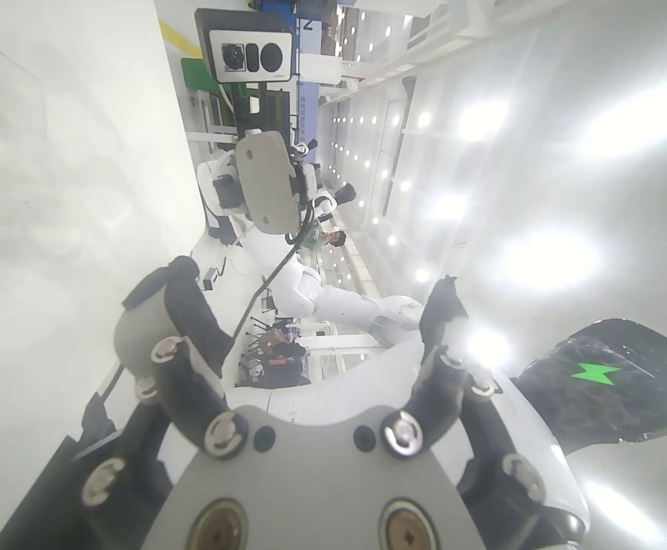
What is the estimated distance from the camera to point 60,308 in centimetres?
26.4

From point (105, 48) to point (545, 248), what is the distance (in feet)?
16.421

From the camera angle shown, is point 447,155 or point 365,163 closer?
point 447,155

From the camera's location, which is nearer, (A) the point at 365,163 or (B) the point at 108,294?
(B) the point at 108,294

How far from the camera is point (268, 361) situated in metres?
3.973

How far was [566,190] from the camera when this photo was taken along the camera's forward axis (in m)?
3.351

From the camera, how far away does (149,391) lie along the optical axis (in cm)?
7.6

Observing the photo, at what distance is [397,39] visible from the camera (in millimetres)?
5479

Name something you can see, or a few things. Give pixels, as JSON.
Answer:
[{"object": "strap", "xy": [252, 301]}]

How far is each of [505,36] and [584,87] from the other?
1.789 metres

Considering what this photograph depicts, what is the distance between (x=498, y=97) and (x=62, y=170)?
231.17 inches

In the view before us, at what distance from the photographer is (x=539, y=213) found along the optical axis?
11.972 ft

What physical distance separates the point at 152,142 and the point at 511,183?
5.142 m

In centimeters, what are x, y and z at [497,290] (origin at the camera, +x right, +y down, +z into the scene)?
(325.0, 31.5, 427.0)

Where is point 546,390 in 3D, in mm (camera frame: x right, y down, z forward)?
(397, 207, 410)

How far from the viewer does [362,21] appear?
551.1 centimetres

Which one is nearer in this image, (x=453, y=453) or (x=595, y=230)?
(x=453, y=453)

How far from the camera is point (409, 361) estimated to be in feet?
1.330
